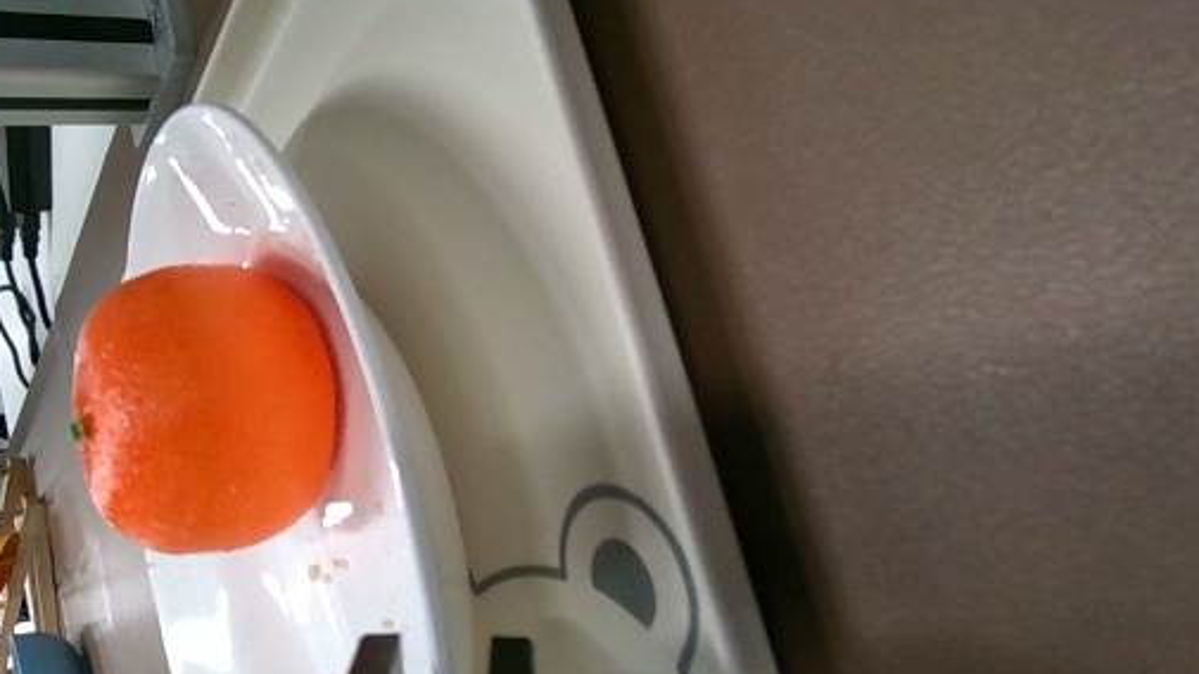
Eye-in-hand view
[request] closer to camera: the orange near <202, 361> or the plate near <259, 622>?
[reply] the orange
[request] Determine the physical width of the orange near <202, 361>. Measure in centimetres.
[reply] approximately 5.8 cm
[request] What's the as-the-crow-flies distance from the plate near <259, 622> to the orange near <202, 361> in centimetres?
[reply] approximately 11.1 cm
